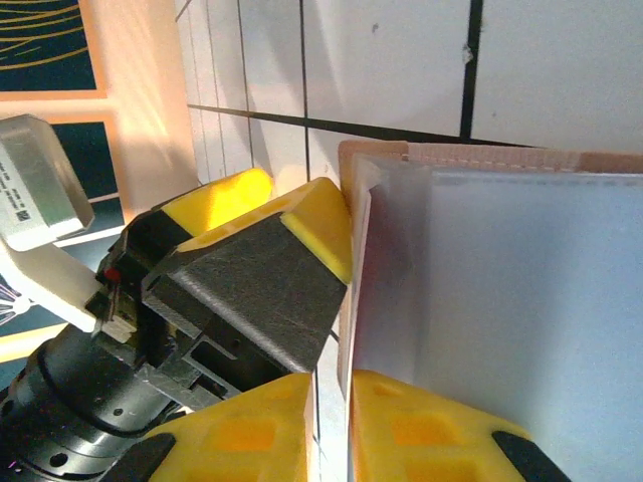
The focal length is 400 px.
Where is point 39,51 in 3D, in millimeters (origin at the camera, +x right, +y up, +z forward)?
(-367, 252, 512)

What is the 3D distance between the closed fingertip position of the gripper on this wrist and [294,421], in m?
0.027

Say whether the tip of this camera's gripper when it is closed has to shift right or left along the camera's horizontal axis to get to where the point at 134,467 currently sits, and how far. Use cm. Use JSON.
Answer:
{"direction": "left", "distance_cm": 2.9}

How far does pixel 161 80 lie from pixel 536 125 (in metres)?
0.614

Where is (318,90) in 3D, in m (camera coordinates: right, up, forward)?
(-0.001, 0.064, 0.163)

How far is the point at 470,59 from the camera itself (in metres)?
0.090

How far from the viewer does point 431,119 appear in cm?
10.5

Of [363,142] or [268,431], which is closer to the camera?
[268,431]

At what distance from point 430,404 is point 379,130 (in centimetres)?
8.7

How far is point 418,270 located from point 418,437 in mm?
40

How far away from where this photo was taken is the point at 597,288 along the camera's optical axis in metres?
0.066

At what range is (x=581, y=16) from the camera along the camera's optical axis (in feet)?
0.220

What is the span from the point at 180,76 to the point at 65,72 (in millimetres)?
148

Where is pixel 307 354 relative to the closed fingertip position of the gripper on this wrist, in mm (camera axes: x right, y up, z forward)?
(-6, 0, 32)

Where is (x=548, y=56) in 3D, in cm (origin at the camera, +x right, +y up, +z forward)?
(4.2, 3.5, 7.3)

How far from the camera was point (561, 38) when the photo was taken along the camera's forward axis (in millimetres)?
71

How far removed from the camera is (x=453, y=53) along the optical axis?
0.094 meters

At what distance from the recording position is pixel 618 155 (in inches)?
2.55

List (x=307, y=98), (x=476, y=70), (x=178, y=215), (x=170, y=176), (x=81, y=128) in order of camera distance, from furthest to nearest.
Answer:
(x=170, y=176), (x=81, y=128), (x=178, y=215), (x=307, y=98), (x=476, y=70)

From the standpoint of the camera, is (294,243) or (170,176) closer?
(294,243)

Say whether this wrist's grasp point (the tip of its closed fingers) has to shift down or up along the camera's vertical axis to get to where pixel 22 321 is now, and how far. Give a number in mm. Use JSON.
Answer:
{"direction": "down", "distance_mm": 77}

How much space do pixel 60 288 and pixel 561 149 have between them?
0.167 meters

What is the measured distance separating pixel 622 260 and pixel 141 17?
0.650 metres

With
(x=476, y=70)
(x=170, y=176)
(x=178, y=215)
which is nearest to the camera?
(x=476, y=70)

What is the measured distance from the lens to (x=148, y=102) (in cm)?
58.2

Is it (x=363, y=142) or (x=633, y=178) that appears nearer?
(x=633, y=178)

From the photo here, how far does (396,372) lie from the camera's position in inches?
4.28
